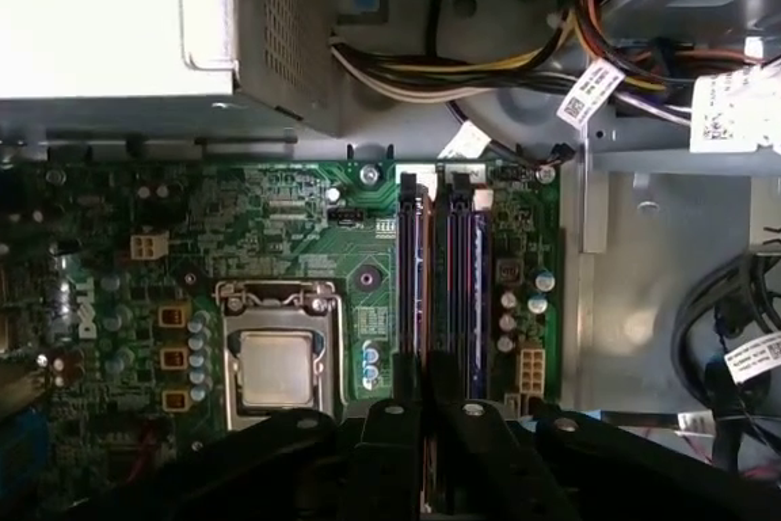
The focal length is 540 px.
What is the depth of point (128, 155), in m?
0.229
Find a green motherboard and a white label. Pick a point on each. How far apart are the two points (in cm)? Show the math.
Green motherboard: pixel (122, 277), depth ≈ 22.6 cm
White label: pixel (598, 82), depth ≈ 19.0 cm
Difference across the image ≈ 20.1 cm
Depth difference = 22.6 − 19.0 = 3.6 cm
Straight-line distance = √(difference across the image² + depth difference²) = √(20.1² + 3.6²) = 20.4 cm
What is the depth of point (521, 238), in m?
0.223
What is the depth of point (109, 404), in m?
0.233
